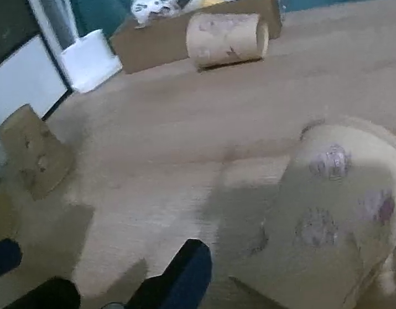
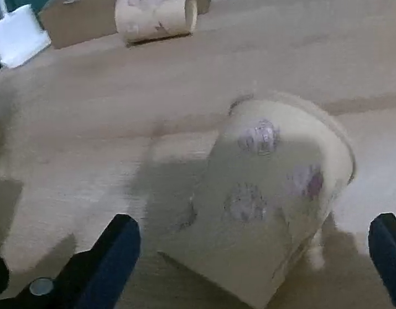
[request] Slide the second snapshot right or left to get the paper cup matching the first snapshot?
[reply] right
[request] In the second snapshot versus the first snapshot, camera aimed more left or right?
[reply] right
